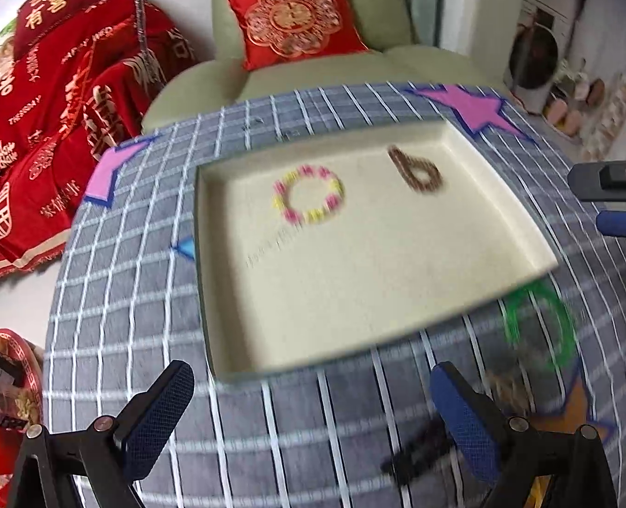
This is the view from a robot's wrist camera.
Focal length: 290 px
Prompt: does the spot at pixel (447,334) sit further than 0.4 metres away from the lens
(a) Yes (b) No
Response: (b) No

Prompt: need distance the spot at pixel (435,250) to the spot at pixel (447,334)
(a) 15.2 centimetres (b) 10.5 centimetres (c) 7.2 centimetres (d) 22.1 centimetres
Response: (c) 7.2 centimetres

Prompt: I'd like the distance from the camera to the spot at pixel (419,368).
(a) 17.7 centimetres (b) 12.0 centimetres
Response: (a) 17.7 centimetres

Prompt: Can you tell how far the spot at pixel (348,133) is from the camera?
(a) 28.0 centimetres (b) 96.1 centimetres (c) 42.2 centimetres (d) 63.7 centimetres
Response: (a) 28.0 centimetres

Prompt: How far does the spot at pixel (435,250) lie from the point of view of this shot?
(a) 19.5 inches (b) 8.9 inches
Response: (b) 8.9 inches

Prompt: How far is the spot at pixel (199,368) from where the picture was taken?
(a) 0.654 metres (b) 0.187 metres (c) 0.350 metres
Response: (b) 0.187 metres

